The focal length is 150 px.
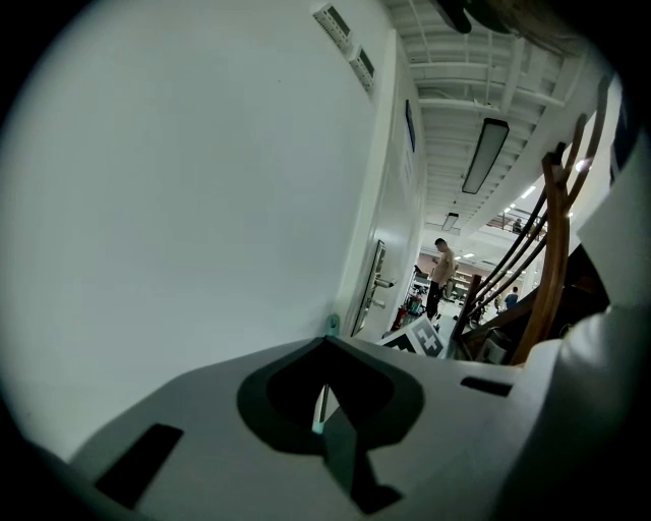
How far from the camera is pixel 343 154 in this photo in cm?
19.9

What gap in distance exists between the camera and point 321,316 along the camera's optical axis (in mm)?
282

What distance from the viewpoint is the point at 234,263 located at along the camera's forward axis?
11.6cm

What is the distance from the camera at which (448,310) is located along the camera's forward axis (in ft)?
11.293

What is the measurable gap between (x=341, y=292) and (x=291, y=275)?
0.524ft

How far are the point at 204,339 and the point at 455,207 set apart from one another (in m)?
3.895

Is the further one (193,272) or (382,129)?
(382,129)

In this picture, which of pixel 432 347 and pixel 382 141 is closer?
pixel 432 347

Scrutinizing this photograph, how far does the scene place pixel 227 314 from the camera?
0.120m

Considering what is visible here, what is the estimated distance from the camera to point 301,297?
21.2 centimetres

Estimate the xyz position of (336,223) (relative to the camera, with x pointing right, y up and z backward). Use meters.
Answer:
(0.018, 0.061, -0.235)

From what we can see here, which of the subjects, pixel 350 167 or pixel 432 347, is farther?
pixel 350 167

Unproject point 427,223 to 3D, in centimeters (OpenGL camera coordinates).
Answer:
(292.8, 111.5, -381.6)

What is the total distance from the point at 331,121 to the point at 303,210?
12.6cm

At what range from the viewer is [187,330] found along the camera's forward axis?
0.090 metres

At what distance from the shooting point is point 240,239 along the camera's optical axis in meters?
0.116

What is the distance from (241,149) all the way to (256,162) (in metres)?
0.017
